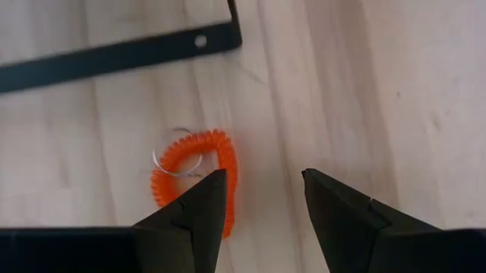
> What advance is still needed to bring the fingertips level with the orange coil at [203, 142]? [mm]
Estimated 19 millimetres.
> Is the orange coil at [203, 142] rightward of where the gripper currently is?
no
